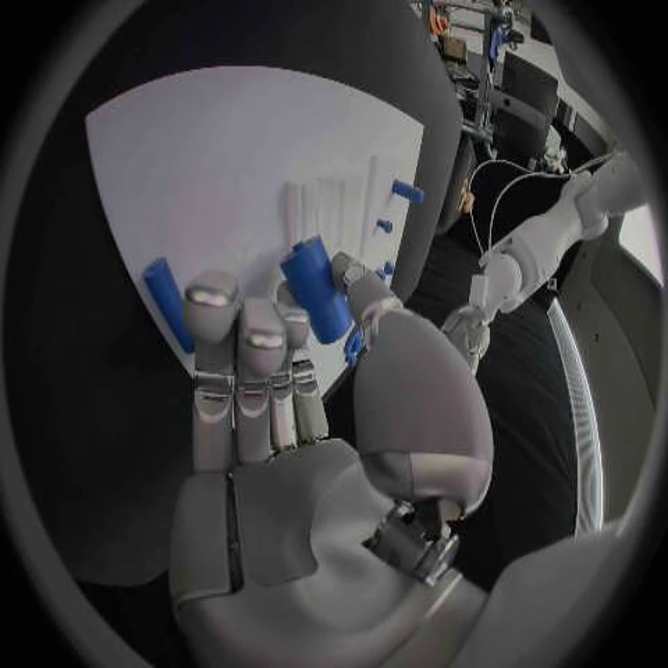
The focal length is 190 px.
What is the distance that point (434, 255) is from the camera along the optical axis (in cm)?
187.2

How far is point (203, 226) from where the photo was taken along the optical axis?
0.089m

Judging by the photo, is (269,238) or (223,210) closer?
(223,210)

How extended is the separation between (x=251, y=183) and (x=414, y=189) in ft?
0.649

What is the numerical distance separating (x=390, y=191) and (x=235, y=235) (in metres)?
0.216

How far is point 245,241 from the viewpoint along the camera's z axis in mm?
116

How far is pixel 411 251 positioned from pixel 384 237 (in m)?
0.223

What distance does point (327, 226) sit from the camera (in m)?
0.169

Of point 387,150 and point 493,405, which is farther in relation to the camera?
point 493,405

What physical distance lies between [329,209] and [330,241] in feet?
0.095

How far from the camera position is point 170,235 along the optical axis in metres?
0.076

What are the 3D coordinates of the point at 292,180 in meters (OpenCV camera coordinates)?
(-0.026, -0.090, 0.119)

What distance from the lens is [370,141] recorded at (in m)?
0.153

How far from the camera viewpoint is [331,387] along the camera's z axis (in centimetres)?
41.2

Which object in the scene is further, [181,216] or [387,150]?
[387,150]

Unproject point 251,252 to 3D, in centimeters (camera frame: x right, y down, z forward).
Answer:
(-5.5, -4.6, 12.3)

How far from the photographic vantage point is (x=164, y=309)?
79 mm

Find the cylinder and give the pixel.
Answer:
[317, 288]
